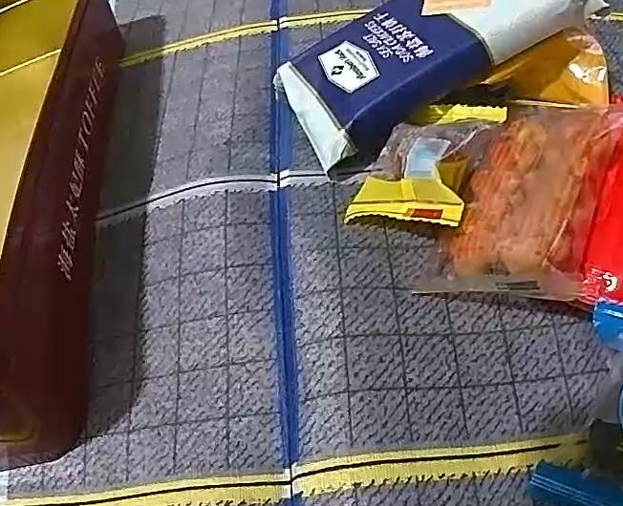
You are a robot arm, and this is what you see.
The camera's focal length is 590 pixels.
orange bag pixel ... column 564, row 71
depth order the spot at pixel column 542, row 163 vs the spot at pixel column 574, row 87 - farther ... The spot at pixel column 574, row 87.
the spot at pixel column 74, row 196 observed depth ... 20.0 centimeters.
